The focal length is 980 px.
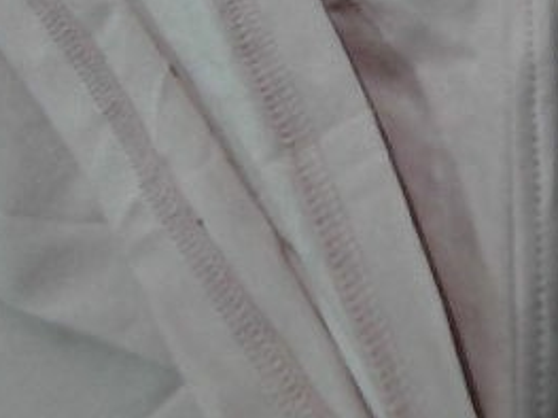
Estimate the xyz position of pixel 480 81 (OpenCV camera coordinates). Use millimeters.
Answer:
(43, -27, 205)

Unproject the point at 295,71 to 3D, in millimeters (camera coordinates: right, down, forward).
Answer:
(4, -30, 217)

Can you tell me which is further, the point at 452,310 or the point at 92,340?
the point at 92,340

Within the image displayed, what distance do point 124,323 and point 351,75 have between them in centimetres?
8.4

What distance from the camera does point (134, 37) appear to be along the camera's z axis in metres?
0.24

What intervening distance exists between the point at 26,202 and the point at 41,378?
0.04m

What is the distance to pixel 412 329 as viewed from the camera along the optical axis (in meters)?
0.19

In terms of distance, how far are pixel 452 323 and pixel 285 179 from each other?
0.05m

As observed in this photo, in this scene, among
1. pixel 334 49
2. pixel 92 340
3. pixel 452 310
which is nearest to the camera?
pixel 452 310

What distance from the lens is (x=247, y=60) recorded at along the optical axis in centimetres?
22.1

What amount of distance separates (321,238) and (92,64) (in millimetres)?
80

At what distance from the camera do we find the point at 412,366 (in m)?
0.19

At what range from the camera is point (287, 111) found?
0.21m

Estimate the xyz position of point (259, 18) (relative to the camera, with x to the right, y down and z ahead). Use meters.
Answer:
(-0.004, -0.043, 0.223)

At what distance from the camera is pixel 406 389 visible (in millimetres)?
187

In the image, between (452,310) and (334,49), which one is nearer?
(452,310)

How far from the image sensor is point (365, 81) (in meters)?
0.22

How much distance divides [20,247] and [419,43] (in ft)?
0.38

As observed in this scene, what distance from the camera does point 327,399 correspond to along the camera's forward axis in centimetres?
19.6

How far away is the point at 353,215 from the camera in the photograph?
0.664 ft

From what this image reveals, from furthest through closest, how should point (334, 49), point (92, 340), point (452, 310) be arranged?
point (92, 340) > point (334, 49) > point (452, 310)
